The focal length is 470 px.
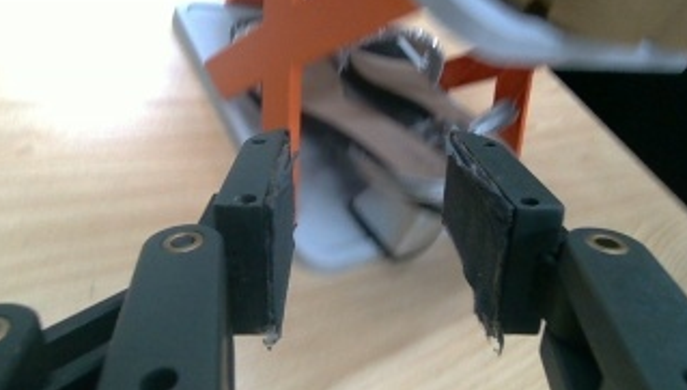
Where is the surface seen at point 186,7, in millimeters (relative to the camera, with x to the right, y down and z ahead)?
(-126, -150, 366)

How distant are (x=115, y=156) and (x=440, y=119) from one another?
0.20 m

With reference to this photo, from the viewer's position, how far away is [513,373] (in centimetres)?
29.2

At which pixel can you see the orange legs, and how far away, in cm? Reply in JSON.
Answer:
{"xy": [283, 37], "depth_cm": 24.8}

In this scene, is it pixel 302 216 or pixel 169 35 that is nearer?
pixel 302 216

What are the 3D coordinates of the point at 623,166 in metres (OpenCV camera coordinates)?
(0.338, -0.034, 0.563)

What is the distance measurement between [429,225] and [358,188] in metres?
0.06

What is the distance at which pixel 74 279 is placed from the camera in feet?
0.71

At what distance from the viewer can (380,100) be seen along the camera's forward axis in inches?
14.80

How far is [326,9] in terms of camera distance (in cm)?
21.8

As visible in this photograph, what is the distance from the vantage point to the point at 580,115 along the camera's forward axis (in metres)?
0.60

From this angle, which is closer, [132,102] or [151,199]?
[151,199]

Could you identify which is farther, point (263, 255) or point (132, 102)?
point (132, 102)

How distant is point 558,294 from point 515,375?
0.24m

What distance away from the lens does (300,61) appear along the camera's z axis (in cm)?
24.2

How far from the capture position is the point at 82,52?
12.02 inches

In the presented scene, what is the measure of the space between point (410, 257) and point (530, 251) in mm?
237

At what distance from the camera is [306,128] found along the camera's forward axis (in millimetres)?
340
